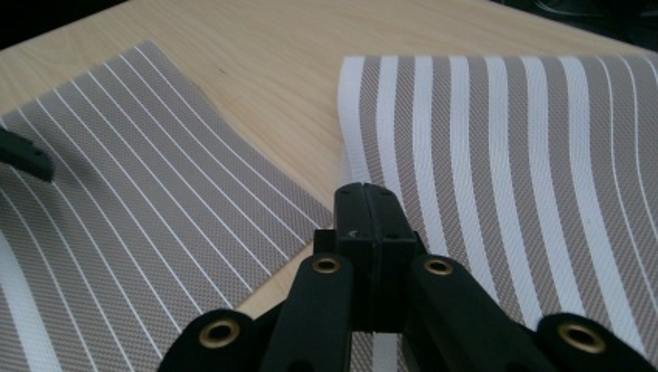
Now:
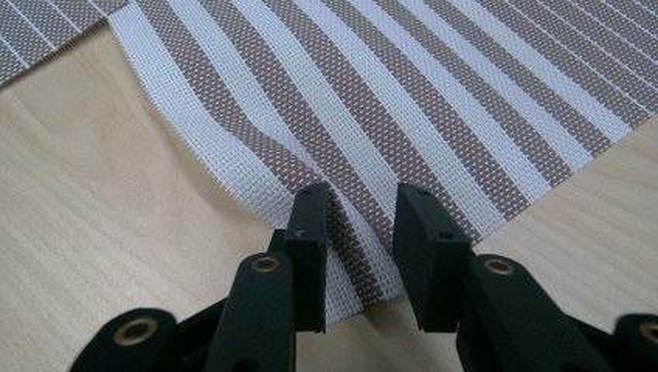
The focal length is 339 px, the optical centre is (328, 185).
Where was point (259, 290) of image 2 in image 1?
on the gripper
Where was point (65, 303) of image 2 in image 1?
out of view
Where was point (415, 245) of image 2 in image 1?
on the gripper
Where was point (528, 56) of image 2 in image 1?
out of view
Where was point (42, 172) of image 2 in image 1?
out of view
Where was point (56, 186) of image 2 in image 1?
out of view
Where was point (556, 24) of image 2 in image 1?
out of view
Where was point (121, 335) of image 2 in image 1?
on the gripper
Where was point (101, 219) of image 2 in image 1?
out of view
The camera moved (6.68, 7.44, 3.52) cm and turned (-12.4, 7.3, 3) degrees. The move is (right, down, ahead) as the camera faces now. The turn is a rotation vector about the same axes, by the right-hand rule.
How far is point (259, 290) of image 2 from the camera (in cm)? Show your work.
Same point in image 1: it moves with the camera, so can't triangulate
Depth by eye ≈ 5.9 cm
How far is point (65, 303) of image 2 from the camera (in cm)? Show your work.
Same point in image 1: out of view, so can't triangulate
Depth by eye ≈ 10.8 cm
